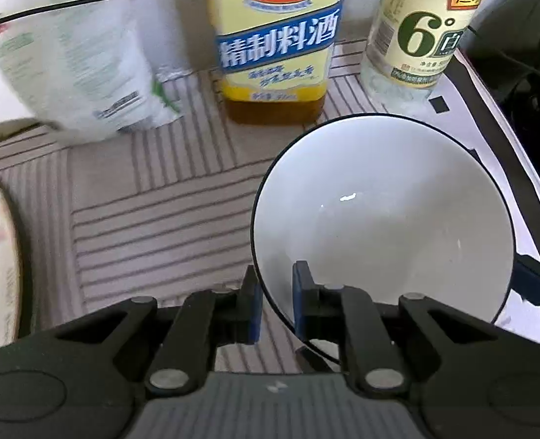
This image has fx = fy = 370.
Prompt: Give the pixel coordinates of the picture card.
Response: Not in this picture

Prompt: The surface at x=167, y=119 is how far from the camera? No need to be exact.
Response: 26 cm

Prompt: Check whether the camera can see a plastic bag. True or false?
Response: True

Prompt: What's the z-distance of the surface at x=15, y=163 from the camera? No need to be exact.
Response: 26 cm

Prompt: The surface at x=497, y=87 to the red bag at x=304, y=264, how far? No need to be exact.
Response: Not in view

